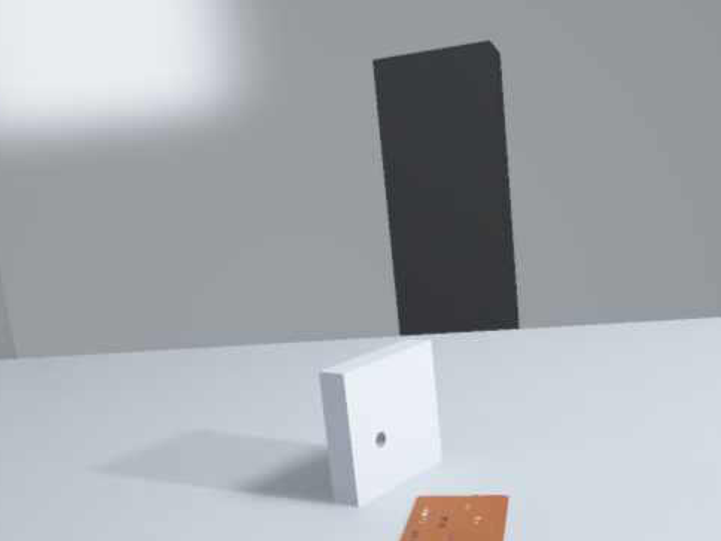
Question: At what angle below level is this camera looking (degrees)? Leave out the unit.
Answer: 7

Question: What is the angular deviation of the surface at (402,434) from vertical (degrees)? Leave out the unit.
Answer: 0

